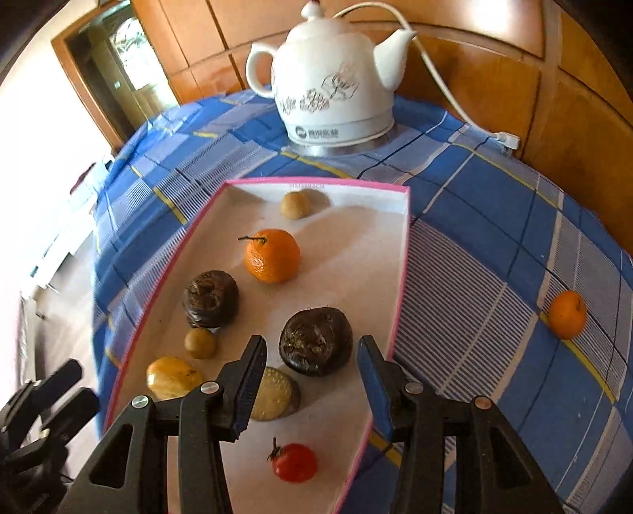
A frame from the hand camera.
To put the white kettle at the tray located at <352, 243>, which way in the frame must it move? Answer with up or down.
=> Down.
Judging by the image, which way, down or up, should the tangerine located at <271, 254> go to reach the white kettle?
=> Up.
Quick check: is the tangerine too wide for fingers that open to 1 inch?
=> Yes.
